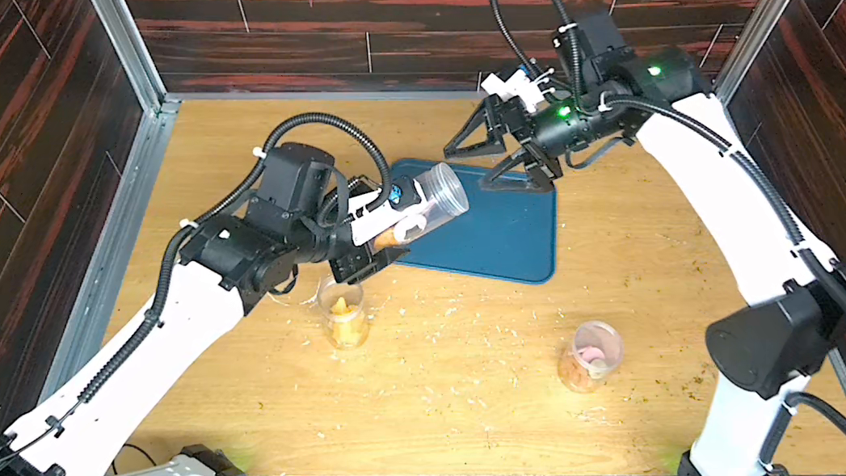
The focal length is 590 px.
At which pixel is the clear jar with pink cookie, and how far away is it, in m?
(595, 356), 0.837 m
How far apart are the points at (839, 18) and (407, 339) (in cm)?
83.2
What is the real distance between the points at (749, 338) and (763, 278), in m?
0.05
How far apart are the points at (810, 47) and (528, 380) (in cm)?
72.2
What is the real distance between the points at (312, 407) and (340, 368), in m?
0.07
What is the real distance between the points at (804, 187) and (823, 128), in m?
0.11
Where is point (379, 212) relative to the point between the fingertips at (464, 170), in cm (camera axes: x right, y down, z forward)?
-9.8, 4.1, -8.5
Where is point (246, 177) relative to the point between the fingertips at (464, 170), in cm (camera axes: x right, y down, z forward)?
-22.6, 0.2, -12.8
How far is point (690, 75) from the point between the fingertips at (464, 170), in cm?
27.1
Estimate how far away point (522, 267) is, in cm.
96.9
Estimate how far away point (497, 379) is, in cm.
86.8
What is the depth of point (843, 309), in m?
0.43
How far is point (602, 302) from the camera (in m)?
0.95
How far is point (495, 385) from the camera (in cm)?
86.2
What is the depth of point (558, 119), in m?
0.64
